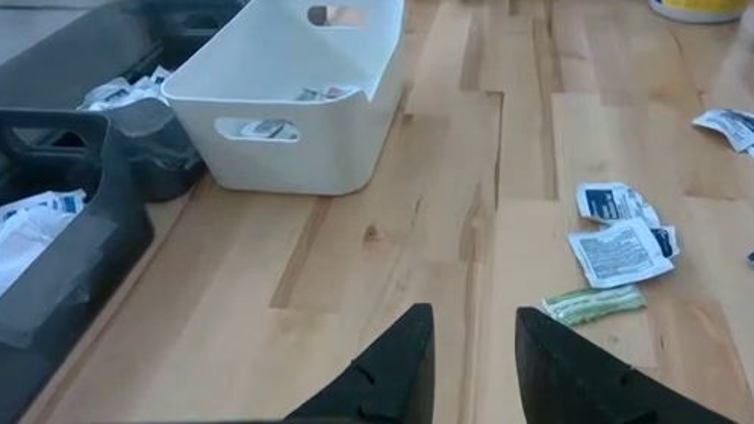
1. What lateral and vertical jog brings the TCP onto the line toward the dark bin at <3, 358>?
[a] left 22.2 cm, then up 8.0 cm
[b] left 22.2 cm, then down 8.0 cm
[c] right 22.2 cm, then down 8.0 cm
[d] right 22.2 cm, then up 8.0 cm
[b] left 22.2 cm, then down 8.0 cm
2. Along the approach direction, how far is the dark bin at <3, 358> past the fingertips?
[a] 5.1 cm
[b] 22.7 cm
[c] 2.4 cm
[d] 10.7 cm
[d] 10.7 cm
